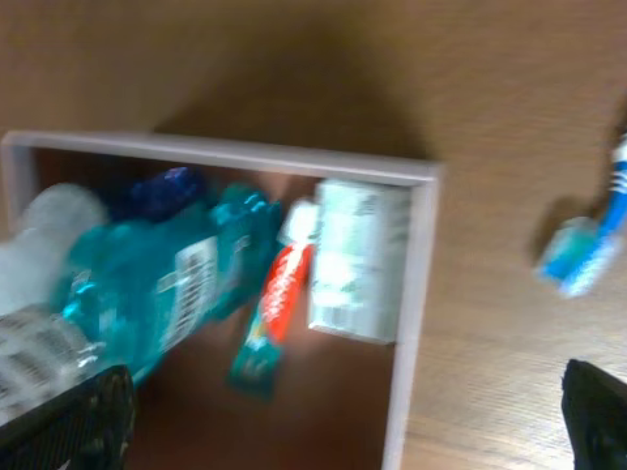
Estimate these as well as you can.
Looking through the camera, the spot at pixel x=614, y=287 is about 0.213 m away.
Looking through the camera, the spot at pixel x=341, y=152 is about 0.243 m away.
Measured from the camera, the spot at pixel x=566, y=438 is 0.239 m away.
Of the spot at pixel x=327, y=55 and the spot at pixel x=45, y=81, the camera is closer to the spot at pixel x=327, y=55.
